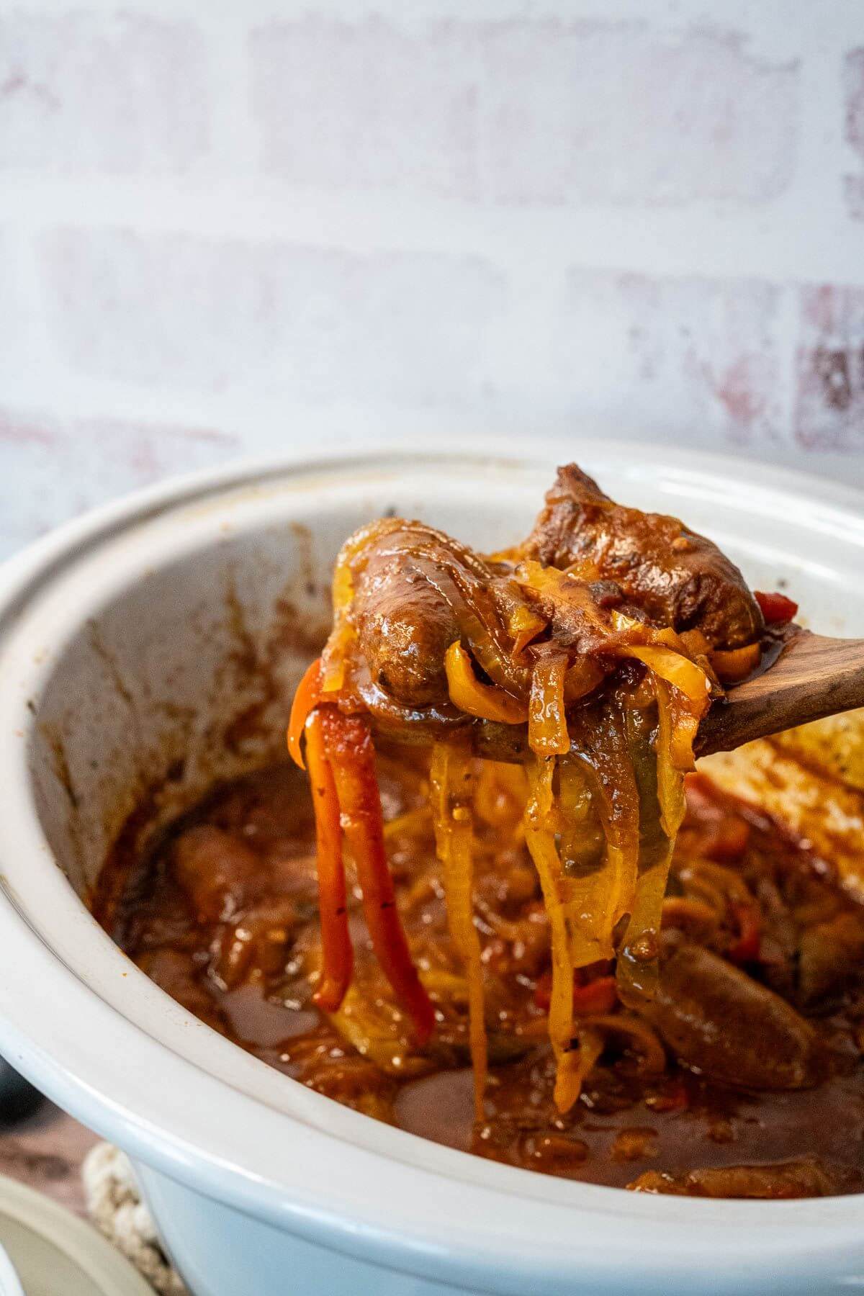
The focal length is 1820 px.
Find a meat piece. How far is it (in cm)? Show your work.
Location: (644, 560)
Endpoints: (546, 503), (763, 628)
Apparent size = √((763 − 546)² + (628 − 503)²) = 250 px
Physical size ≈ 4.9 cm
Distance from the camera = focal length × physical size ÷ apparent size = 1820 × 4.9 ÷ 250 = 35.7 cm
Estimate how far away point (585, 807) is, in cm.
34.3
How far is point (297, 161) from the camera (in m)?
0.514
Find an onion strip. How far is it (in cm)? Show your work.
Location: (461, 888)
Endpoints: (446, 743), (482, 1119)
Apparent size = √((482 − 446)² + (1119 − 743)²) = 378 px
Physical size ≈ 7.4 cm
Distance from the camera = focal length × physical size ÷ apparent size = 1820 × 7.4 ÷ 378 = 35.6 cm
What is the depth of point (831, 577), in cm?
43.7
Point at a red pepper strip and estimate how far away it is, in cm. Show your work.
Location: (372, 860)
Endpoints: (333, 706), (419, 1043)
Apparent size = √((419 − 333)² + (1043 − 706)²) = 348 px
Physical size ≈ 7.0 cm
Distance from the camera = focal length × physical size ÷ apparent size = 1820 × 7.0 ÷ 348 = 36.6 cm
